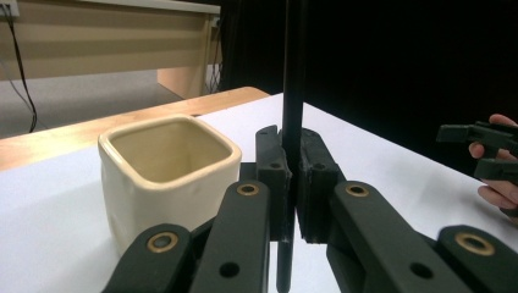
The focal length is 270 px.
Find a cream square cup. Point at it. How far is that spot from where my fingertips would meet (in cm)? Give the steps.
Where the fingertips would meet: at (282, 151), depth ≈ 11.2 cm
Cream square cup: at (171, 161), depth ≈ 23.9 cm
Forward = object depth − fingertip depth = 23.9 − 11.2 = 12.7 cm
Right of the fingertips ≈ -8.9 cm
Down from the fingertips ≈ 1.2 cm
Total distance = √(forward² + right² + down²) = √(12.7² + (-8.9)² + 1.2²) = 15.6 cm
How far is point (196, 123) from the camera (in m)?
0.226
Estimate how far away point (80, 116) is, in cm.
161.8
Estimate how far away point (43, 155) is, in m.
0.339
